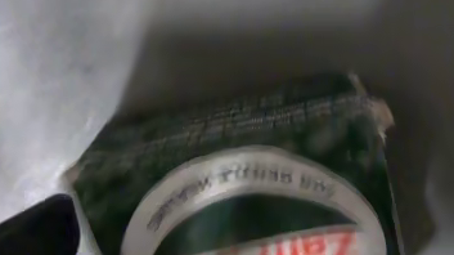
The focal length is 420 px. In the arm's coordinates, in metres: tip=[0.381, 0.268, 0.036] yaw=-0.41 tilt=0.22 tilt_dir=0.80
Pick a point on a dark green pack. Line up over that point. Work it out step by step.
Dark green pack: pixel (245, 161)
Where the gripper would land: (270, 221)
Error right in the image ~ -0.006 m
Error up in the image ~ 0.019 m
Image right, in the arm's axes = (cos(yaw), sin(yaw)) = (cos(-0.41), sin(-0.41)) = (0.917, -0.399)
Image up, in the arm's axes = (-sin(yaw), cos(yaw)) = (0.399, 0.917)
Move = error right * image right + error up * image up = -0.006 * (0.917, -0.399) + 0.019 * (0.399, 0.917) = (0.002, 0.020) m
Goal = tip + move = (0.381, 0.268) + (0.002, 0.020) = (0.383, 0.288) m
Distance to move = sqrt(0.002**2 + 0.020**2) = 0.02010 m
Lined up already (within 0.02 m)? 0.02010 >= 0.02, so no
